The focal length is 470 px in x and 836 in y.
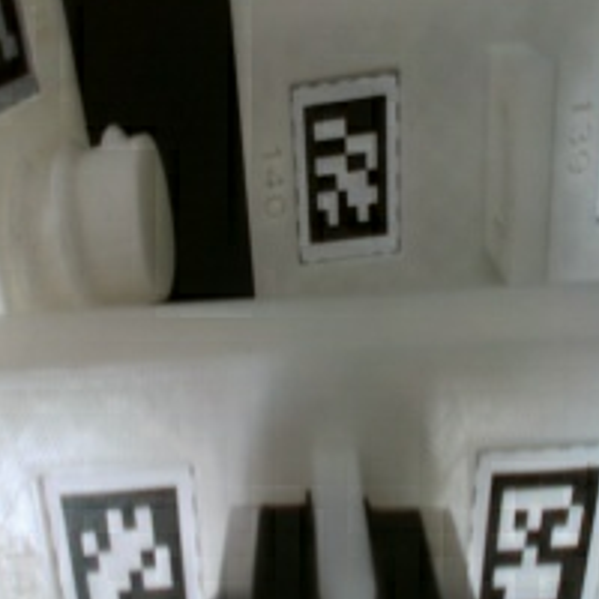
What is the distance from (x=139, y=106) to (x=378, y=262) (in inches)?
2.65

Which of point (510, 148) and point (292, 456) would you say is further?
point (510, 148)

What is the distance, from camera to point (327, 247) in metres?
0.121

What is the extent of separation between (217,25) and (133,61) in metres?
0.023

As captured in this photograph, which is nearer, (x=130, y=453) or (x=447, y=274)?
(x=130, y=453)

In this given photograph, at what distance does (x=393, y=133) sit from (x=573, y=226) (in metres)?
0.048

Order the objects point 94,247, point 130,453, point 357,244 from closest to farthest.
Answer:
point 130,453 → point 94,247 → point 357,244

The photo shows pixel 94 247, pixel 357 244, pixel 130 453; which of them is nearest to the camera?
pixel 130 453

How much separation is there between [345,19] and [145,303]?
0.189 feet

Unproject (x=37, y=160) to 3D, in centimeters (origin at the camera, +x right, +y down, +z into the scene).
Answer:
(-5.4, -1.6, 9.8)

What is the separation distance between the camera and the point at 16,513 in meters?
0.073

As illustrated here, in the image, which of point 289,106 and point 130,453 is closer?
point 130,453

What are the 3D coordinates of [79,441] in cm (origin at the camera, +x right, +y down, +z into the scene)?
(-3.2, 1.2, 7.0)

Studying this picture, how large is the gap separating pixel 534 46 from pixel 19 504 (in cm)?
11.6

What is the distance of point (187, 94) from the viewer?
12.5 centimetres

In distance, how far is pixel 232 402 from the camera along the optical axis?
70mm

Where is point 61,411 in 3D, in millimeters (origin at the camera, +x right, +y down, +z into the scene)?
(-34, 9, 69)

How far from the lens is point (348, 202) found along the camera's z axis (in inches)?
4.67

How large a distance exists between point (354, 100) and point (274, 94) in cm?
1.9

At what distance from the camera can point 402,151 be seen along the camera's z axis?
11.6 cm

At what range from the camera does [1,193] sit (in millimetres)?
89

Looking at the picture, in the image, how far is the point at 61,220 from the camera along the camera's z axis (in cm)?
9.1

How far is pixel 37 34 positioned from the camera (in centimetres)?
10.4
